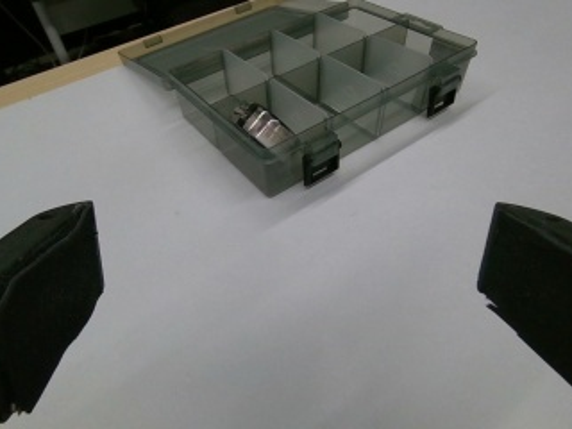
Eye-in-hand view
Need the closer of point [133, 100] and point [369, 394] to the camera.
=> point [369, 394]
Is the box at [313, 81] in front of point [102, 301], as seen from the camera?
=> no
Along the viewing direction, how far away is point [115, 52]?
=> 44.9 centimeters
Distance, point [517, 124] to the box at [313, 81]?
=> 15.2 centimeters
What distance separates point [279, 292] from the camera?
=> 20.4 centimeters
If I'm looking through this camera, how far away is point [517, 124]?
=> 29.2 centimeters
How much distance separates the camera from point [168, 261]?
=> 22.0 centimeters
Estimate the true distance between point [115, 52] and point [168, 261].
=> 34.6 centimeters
